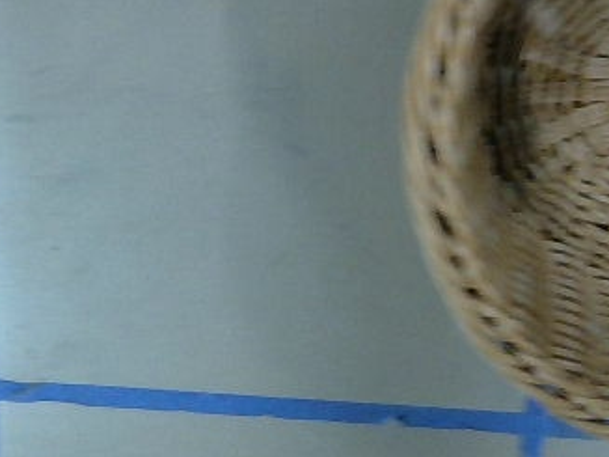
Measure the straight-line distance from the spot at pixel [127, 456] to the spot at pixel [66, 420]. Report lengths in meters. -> 0.031 m
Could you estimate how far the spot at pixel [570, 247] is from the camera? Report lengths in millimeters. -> 349 mm from the camera.
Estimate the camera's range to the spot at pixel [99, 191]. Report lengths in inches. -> Close to 13.7 in.
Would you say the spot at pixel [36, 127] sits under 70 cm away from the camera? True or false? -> True
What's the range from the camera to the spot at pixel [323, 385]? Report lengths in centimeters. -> Roughly 37.5 cm from the viewpoint.
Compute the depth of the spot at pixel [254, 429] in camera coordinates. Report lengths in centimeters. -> Around 38.1 cm.
